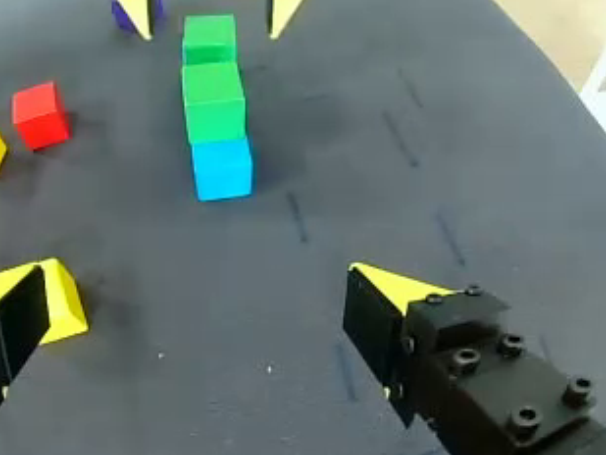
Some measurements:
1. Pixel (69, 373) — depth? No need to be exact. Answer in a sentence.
In this image, the depth of pixel (69, 373) is roughly 0.17 m.
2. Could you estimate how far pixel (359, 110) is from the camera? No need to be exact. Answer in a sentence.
The distance between the lens and pixel (359, 110) is 0.28 m.
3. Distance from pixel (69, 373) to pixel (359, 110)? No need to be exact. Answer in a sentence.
The distance separating pixel (359, 110) and pixel (69, 373) is roughly 0.24 m.
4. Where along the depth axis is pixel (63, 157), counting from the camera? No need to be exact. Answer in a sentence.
Pixel (63, 157) appears at a camera distance of 0.23 m.
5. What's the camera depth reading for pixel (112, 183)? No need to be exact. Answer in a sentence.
From the viewpoint of this photo, pixel (112, 183) is 0.23 m away.
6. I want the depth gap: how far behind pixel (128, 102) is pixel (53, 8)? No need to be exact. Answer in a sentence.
Pixel (53, 8) is farther from the camera than pixel (128, 102) by 0.05 m.
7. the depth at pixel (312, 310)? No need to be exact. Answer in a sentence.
The depth of pixel (312, 310) is 0.21 m.
